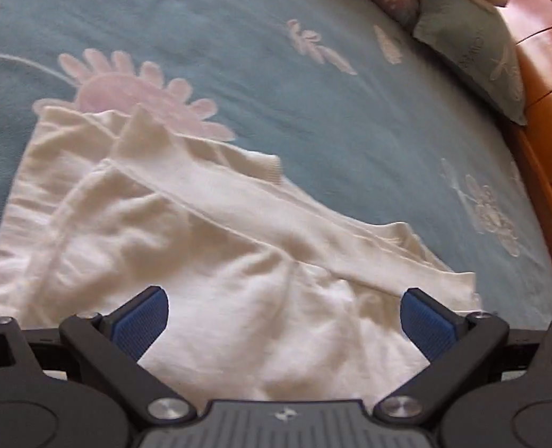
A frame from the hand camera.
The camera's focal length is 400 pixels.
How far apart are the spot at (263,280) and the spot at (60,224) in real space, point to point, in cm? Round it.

12

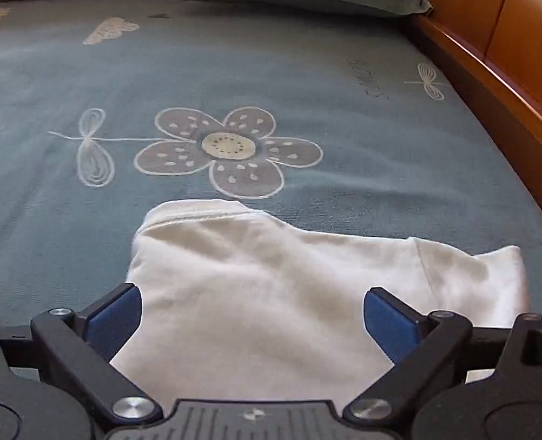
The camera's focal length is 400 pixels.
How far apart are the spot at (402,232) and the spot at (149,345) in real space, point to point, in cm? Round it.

20

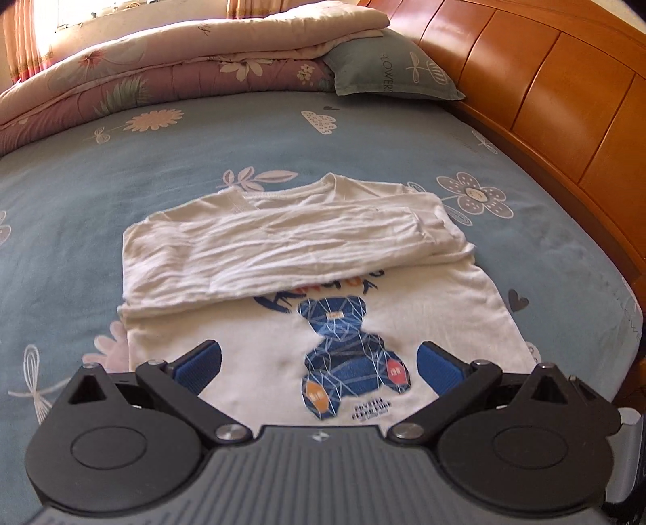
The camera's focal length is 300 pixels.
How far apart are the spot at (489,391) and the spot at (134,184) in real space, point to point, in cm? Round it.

51

